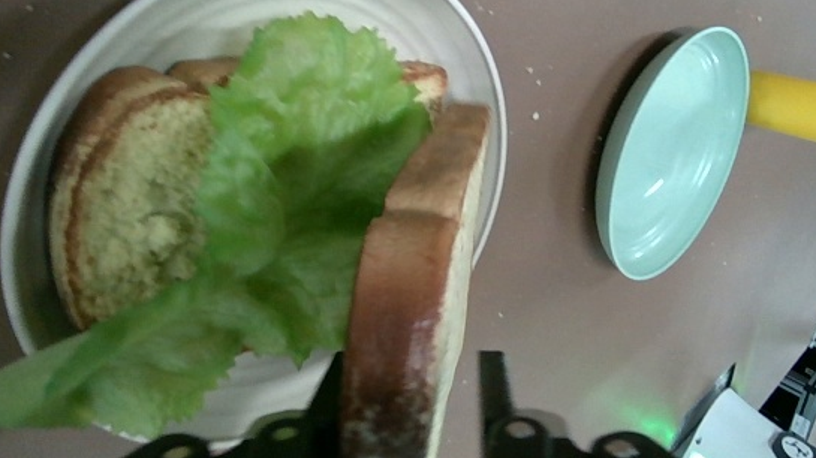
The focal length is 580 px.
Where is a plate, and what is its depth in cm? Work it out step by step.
Pixel: (676, 135)
Endpoints: (624, 272), (716, 27)
Span in pixels = sqrt((716 - 624)^2 + (272 - 27)^2) = 262 px
Real span ≈ 19.3 cm
Depth = focal length * real span / span in pixels = 580 * 19.3 / 262 = 42.7 cm
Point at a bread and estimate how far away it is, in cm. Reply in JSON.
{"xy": [409, 307], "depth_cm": 11.4}
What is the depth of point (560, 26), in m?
0.33
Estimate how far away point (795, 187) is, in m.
0.81
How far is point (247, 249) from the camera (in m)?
0.18
